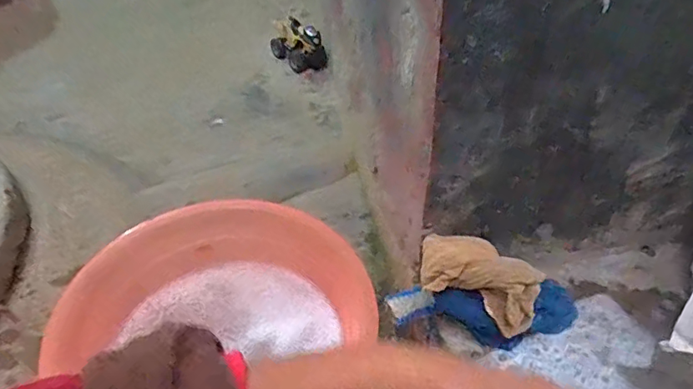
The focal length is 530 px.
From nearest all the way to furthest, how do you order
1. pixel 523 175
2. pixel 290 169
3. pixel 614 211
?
pixel 523 175 → pixel 614 211 → pixel 290 169

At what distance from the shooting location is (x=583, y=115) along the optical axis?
0.650 m

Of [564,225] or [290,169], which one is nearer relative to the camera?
[564,225]

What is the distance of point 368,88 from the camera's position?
1.051 meters

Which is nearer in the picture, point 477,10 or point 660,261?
point 477,10

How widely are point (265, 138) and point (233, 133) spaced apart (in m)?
0.184

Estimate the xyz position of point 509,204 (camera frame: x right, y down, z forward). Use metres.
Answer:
(0.222, 0.014, 0.722)

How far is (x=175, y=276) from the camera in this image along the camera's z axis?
898mm

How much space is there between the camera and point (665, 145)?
2.306 feet

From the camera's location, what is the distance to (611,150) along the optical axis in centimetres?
69.7

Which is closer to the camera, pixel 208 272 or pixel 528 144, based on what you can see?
pixel 528 144

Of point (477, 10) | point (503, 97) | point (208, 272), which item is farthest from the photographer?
point (208, 272)

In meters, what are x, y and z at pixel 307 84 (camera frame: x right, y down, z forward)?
(-0.107, -0.302, 1.461)

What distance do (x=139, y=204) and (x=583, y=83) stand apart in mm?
884

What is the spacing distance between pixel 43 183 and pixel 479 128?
836 mm

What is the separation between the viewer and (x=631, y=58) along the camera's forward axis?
1.974ft

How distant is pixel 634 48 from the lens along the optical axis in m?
0.595

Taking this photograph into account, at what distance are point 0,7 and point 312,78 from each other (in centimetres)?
127.9

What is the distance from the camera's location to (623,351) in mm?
700

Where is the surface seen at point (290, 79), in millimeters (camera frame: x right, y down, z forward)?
(-162, -335, 1546)

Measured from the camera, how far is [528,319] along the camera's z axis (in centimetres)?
69.0

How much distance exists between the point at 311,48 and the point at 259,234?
721 mm

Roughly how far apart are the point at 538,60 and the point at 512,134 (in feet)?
0.309
